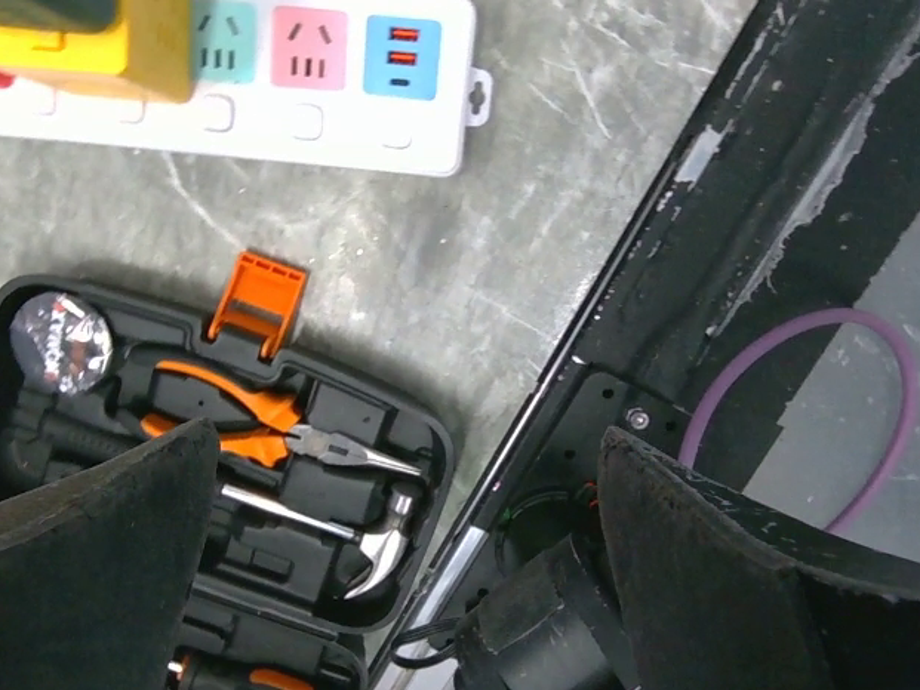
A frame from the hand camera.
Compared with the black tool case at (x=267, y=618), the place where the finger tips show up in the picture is higher.
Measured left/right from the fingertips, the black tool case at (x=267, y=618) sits 90 mm to the left.
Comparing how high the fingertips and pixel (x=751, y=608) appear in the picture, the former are higher.
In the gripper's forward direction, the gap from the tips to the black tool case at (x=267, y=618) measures 34 mm.
